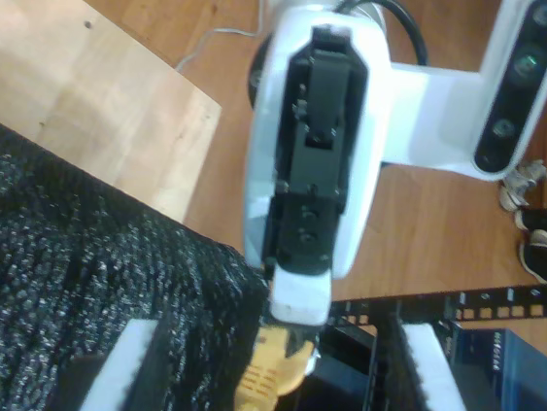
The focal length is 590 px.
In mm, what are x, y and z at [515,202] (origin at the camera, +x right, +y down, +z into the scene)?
(1219, -15, 2981)

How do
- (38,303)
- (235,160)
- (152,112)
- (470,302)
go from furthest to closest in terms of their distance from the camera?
(235,160) > (152,112) > (470,302) > (38,303)

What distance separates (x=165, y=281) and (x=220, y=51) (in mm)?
1436

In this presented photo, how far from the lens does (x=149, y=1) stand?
5.603 ft

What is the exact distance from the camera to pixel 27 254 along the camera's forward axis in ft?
1.465

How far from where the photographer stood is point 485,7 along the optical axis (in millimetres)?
3137

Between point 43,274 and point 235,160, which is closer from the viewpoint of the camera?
point 43,274

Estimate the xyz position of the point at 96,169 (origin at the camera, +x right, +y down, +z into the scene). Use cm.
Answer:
(-17.9, -3.7, 60.6)

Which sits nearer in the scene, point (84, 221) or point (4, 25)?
point (84, 221)

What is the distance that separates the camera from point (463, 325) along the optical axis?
55.1 cm

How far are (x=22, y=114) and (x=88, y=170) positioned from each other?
0.080 m

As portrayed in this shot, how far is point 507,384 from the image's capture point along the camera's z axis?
0.491 metres

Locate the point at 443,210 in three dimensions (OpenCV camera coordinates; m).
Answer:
(0.731, 0.021, 2.538)

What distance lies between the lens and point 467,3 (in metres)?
2.995

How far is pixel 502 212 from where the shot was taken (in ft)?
9.601

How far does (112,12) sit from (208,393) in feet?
4.388

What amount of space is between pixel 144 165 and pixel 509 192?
2683 millimetres

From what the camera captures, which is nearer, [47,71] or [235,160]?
[47,71]

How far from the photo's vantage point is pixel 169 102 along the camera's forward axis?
68.9 centimetres

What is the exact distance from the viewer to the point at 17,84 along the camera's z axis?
0.567m

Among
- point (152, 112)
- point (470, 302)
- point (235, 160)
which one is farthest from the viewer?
point (235, 160)

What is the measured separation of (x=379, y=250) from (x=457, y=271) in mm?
549

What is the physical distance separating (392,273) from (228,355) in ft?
5.624
